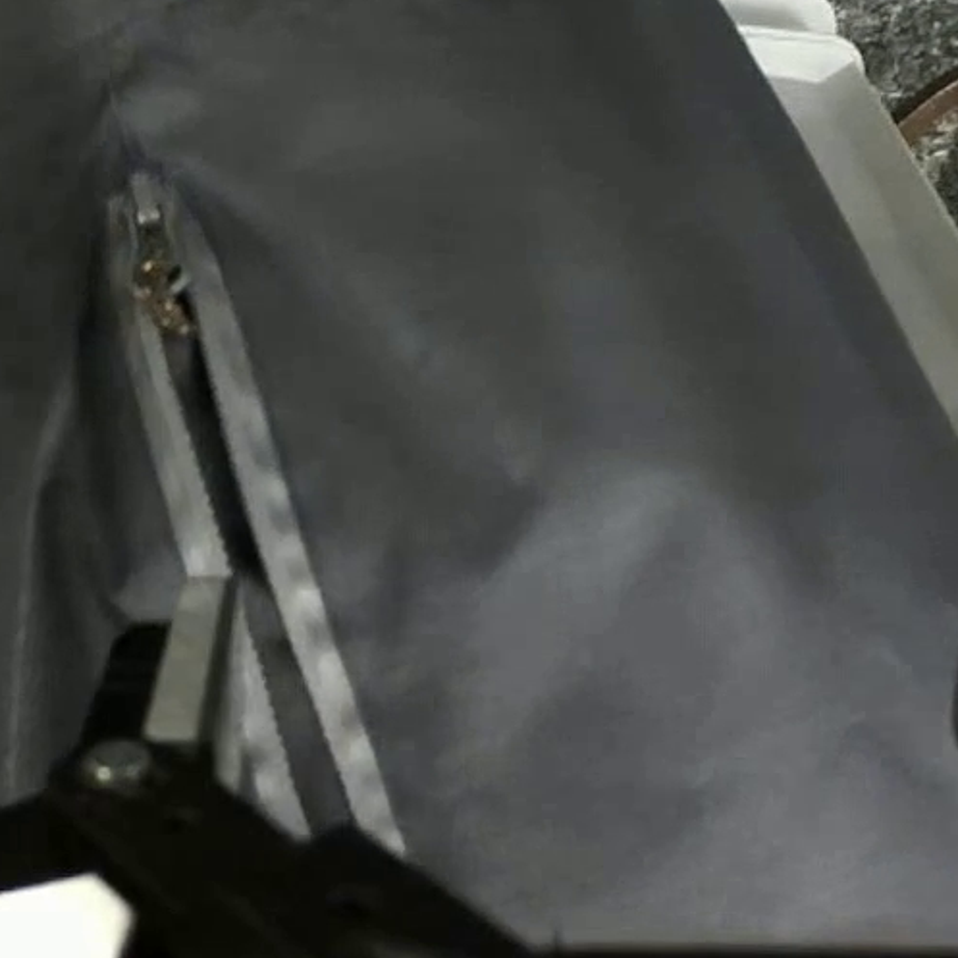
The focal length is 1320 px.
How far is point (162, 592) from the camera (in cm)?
18.2
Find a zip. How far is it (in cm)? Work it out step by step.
Location: (164, 268)
Endpoints: (177, 541), (291, 505)
Size in the image = sqrt((291 - 177)**2 + (541 - 505)**2) = 120 px
Real size ~ 1.6 cm
Distance = focal length * real size / size in the image = 1320 * 1.6 / 120 = 17.6 cm
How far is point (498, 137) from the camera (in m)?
0.191
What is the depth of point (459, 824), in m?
0.170
